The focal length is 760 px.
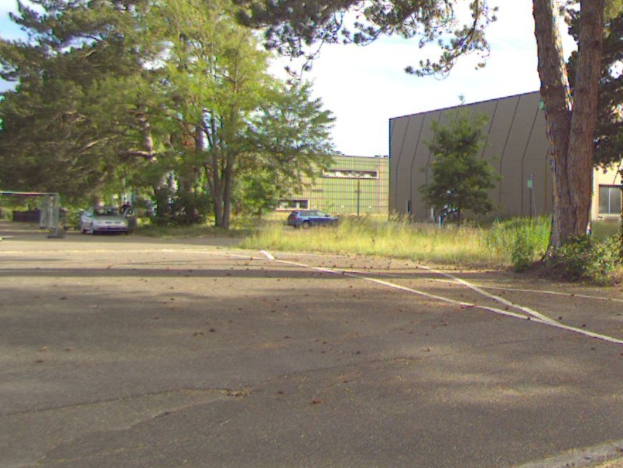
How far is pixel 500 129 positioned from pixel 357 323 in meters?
53.1

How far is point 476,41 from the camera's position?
19601 millimetres

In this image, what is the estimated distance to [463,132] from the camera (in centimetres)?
4372

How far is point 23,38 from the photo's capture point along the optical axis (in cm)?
4551

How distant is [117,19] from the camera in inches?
1843

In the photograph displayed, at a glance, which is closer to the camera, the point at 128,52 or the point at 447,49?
the point at 447,49

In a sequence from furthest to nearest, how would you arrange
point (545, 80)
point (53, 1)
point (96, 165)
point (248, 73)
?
point (96, 165), point (53, 1), point (248, 73), point (545, 80)

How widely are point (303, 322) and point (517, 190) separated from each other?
51.2 metres

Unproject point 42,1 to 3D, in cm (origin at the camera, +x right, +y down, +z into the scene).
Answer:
(-1531, -1297, 4735)

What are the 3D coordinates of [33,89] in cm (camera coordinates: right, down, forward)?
(-1409, -727, 4263)

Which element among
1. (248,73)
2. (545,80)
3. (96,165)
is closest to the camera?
(545,80)

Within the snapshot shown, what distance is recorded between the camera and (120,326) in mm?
8612

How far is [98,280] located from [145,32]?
3125 cm

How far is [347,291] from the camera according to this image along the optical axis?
11.2 meters

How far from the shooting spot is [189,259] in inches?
591

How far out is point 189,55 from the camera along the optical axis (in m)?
41.0

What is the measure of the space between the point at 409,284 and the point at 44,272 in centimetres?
570

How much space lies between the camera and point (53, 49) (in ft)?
152

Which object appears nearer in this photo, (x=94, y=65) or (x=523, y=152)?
(x=94, y=65)

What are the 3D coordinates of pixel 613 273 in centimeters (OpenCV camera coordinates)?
(519, 68, 1254)

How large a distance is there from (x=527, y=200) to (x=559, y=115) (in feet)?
108

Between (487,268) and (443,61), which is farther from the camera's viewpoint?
(443,61)

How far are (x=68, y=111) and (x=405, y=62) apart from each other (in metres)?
32.9
